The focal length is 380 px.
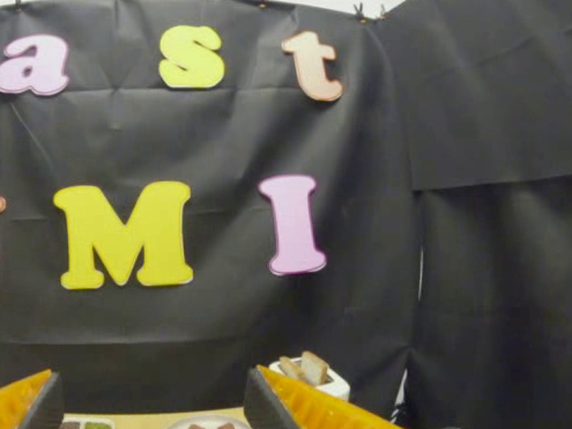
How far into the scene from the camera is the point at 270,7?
1203 millimetres

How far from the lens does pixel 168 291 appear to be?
0.925 meters

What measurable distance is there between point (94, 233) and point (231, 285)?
40.2 centimetres

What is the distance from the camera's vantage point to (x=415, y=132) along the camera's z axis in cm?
125.0

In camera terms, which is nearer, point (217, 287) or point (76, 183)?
point (76, 183)

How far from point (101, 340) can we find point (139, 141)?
620 mm

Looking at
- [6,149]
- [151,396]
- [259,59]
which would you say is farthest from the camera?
[259,59]

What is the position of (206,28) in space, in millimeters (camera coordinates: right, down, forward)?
(-202, -693, 1069)

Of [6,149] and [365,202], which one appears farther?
[365,202]

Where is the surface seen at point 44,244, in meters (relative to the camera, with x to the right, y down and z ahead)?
(-0.603, 0.085, 0.795)

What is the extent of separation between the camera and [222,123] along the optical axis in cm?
105.0

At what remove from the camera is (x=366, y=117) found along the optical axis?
4.106 feet

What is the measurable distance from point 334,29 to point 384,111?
41.0cm

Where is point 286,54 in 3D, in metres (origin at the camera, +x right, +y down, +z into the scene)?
(0.044, -0.607, 1.177)

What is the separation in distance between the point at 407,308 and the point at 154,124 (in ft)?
3.369

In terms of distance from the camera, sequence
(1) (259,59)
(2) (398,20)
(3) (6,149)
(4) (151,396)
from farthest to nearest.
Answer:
(2) (398,20) > (1) (259,59) > (4) (151,396) > (3) (6,149)

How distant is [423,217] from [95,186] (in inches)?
40.61

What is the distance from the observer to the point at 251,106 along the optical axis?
1090mm

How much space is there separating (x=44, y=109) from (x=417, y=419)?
5.322ft

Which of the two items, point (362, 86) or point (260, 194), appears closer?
point (260, 194)

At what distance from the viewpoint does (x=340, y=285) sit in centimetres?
113.5

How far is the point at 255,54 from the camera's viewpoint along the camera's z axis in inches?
44.49

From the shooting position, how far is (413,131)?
4.120 feet
